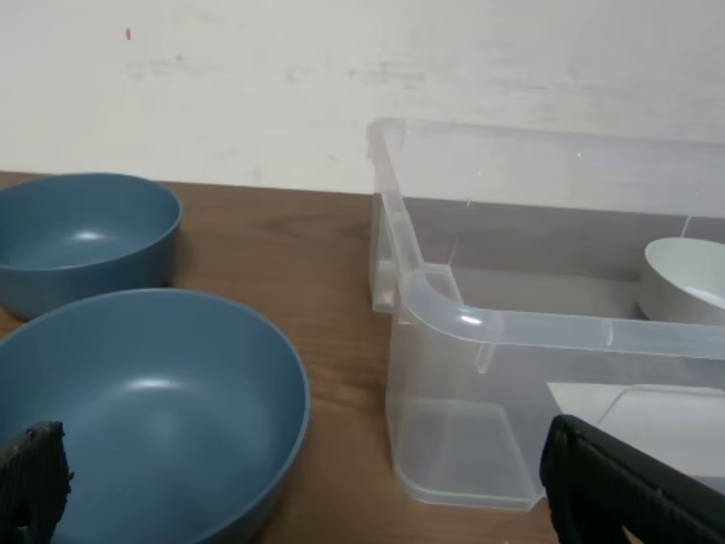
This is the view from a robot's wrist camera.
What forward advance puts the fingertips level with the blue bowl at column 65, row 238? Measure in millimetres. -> Approx. 356 mm.
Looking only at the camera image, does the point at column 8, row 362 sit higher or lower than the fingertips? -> Higher.
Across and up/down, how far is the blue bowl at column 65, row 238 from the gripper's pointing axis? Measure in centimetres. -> 21.5 cm left, 10.7 cm down.
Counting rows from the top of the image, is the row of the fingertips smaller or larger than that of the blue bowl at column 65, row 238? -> Larger.
